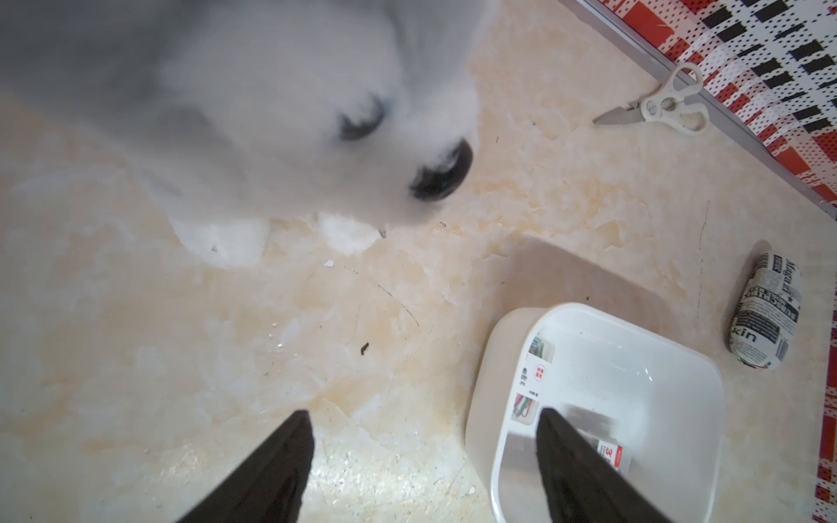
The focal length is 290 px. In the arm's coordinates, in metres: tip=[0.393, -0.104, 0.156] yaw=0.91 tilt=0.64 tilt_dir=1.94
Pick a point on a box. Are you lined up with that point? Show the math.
Box: at (634, 385)
Where the gripper would land if it went straight down: (357, 340)
Offset right in the image ≈ 0.298 m
Offset up in the image ≈ -0.064 m
Image right, in the arm's axes = (cos(yaw), sin(yaw)) = (cos(0.91), sin(0.91)) = (0.614, 0.790)
Image up, in the arm's axes = (-sin(yaw), cos(yaw)) = (-0.790, 0.614)
Move = offset right · image right + offset up · image up = 0.298 · (0.614, 0.790) + (-0.064) · (-0.790, 0.614) = (0.234, 0.196) m
New position = tip + move = (0.393, -0.104) + (0.234, 0.196) = (0.627, 0.092) m
Distance to move = √(0.234² + 0.196²) = 0.305 m
Lined up (within 0.02 m)? 0.305 ≥ 0.02, so no
